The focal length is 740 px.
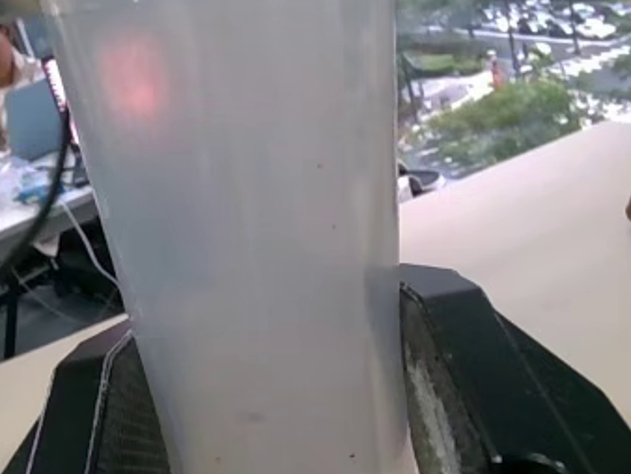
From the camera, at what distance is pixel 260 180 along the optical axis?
75 mm

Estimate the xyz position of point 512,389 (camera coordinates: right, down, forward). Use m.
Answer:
(0.018, 0.014, 0.069)

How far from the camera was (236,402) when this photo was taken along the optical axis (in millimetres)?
83

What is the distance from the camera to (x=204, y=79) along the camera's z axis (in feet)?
0.23

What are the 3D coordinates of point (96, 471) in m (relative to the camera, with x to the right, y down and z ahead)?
(-0.020, 0.021, 0.063)

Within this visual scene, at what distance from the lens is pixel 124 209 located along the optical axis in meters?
0.08

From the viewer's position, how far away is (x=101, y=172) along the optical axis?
7.8 cm

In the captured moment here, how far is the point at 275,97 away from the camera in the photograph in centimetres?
7.4

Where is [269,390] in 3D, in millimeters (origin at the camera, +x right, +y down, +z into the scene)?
(-5, 17, 82)

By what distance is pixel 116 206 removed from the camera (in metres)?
0.08

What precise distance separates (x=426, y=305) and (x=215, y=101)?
31mm

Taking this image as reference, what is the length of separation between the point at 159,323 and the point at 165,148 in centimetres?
2.0

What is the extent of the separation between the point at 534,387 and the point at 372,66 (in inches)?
1.40

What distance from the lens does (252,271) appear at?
0.08 metres

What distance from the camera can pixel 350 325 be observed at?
83mm

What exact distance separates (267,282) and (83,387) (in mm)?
22
